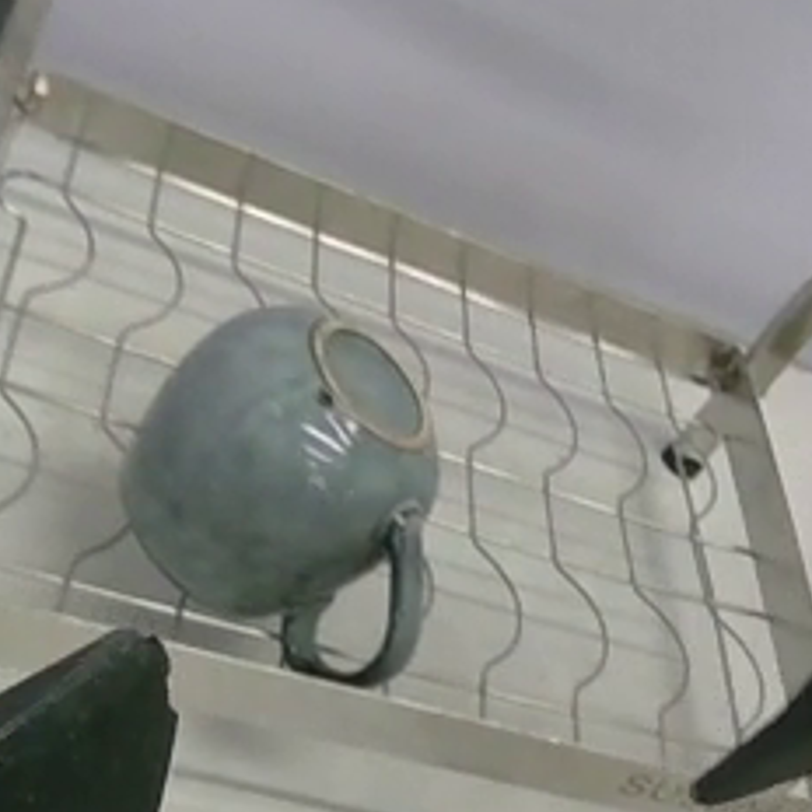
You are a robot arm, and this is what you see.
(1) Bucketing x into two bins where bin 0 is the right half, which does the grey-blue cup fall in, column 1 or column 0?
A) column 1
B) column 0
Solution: A
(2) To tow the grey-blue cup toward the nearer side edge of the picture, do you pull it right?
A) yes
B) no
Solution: B
